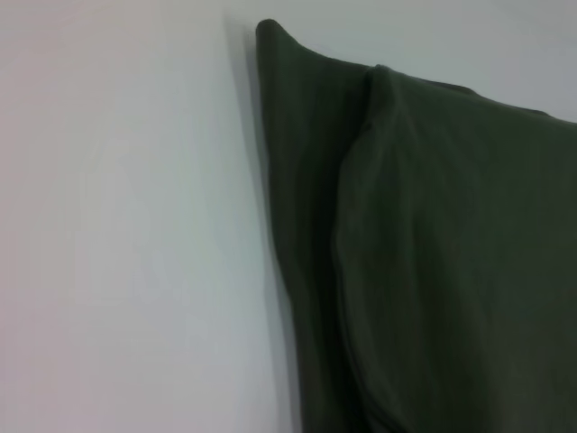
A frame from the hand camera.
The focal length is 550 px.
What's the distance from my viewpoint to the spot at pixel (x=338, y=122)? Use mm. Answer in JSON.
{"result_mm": 254}
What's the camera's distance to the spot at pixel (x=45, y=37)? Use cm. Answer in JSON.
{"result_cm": 19.9}
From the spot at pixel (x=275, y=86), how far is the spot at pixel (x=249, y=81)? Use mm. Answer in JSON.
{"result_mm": 12}
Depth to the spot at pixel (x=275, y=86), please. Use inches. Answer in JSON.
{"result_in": 9.5}
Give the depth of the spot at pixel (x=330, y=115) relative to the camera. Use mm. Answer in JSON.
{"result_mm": 253}
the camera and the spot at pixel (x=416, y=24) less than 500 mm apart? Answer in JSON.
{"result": true}
